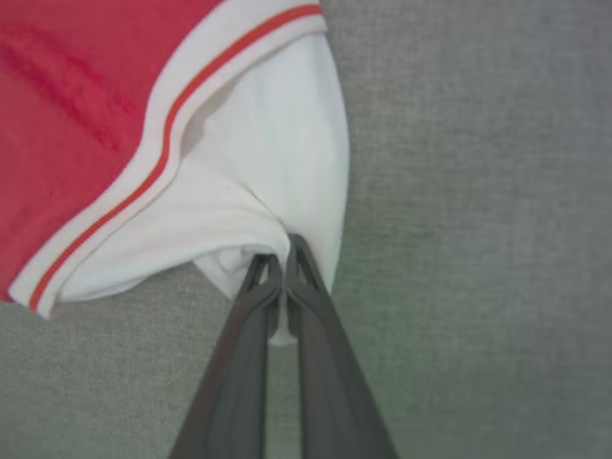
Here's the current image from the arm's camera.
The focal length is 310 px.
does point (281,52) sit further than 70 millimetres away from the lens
Yes.
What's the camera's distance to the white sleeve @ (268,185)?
102 millimetres.
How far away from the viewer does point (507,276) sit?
115 millimetres.
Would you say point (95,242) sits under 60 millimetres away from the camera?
No.
